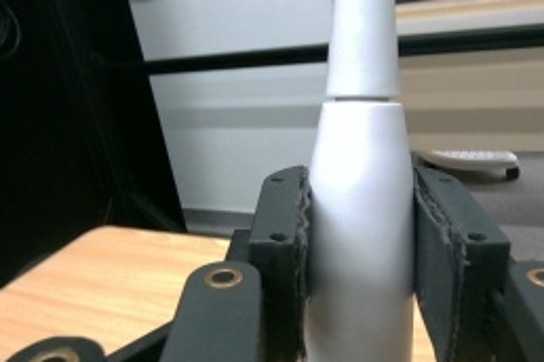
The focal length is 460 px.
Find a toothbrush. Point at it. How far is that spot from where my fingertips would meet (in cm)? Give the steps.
Where the fingertips would meet: pixel (353, 211), depth: about 11.2 cm
Toothbrush: pixel (357, 240), depth: about 9.5 cm
Forward = object depth - fingertip depth = 9.5 - 11.2 = -1.7 cm
Right of the fingertips: about -0.1 cm
Down from the fingertips: about 0.5 cm
Total distance = sqrt(forward^2 + right^2 + down^2) = sqrt((-1.7)^2 + (-0.1)^2 + 0.5^2) = 1.8 cm
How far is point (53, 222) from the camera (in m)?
1.408
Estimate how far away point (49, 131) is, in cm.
136.8
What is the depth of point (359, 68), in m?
0.101
